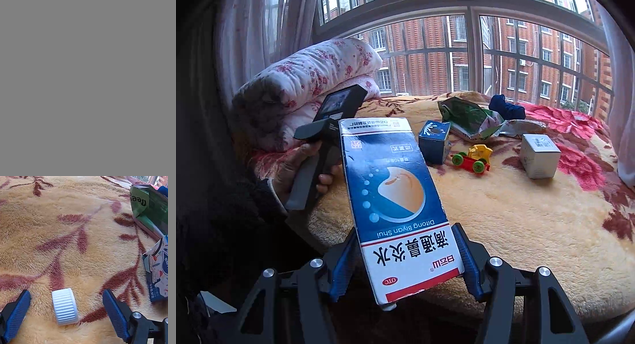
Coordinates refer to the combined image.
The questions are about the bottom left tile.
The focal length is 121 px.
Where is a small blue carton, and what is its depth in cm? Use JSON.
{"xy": [166, 271], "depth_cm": 10.4}
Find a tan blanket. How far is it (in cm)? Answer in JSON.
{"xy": [34, 235], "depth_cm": 14.9}
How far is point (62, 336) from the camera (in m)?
0.09
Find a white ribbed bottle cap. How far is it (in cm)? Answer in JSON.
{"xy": [65, 306], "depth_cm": 8.5}
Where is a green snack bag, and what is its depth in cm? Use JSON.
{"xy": [158, 216], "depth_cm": 17.5}
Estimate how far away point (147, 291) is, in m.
0.13
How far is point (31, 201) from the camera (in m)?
0.17
